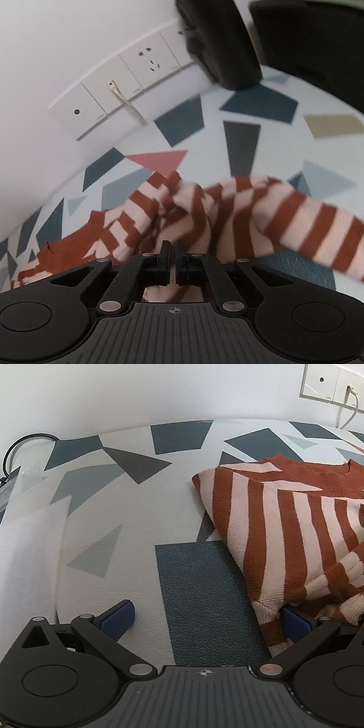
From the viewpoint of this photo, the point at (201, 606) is 15.2 cm away.
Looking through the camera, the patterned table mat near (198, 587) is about 16.1 cm away.
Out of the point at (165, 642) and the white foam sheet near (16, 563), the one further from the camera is the white foam sheet near (16, 563).
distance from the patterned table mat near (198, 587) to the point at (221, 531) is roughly 5.0 cm
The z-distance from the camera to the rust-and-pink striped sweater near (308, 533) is 16.4 cm.
